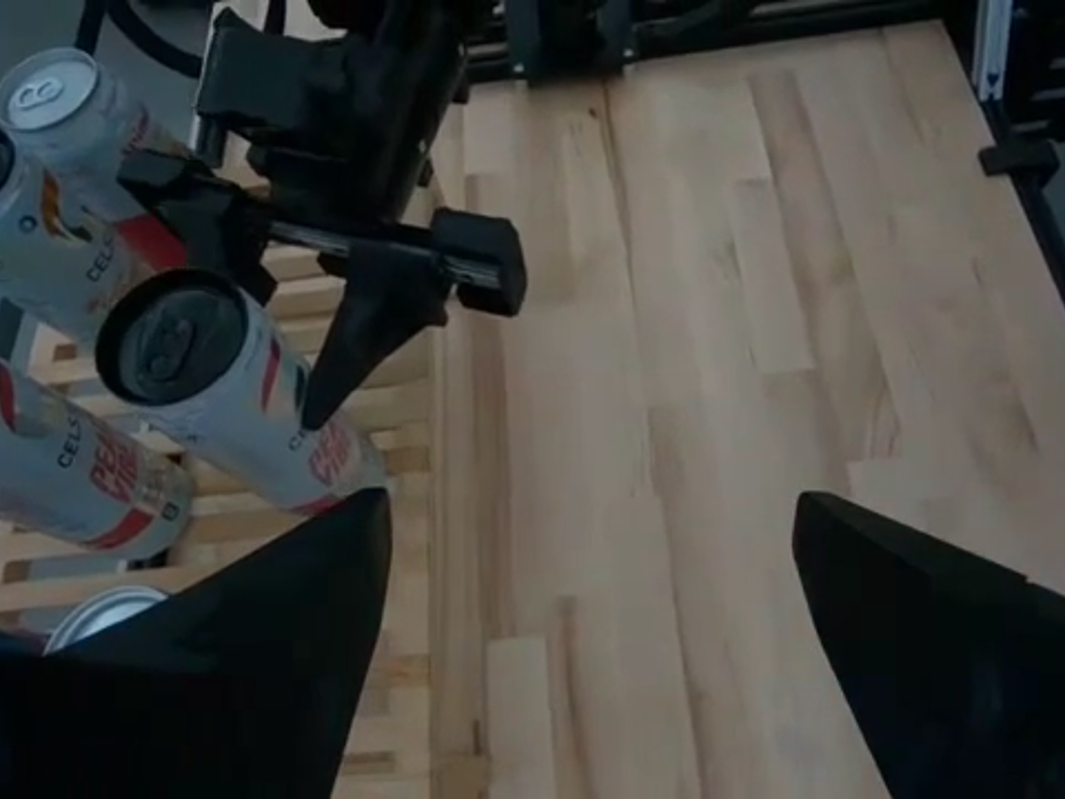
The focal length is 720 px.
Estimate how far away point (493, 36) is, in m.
0.727
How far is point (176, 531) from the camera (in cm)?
36.5
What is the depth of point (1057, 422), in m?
0.521
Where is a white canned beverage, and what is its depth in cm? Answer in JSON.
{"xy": [198, 362], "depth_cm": 23.4}
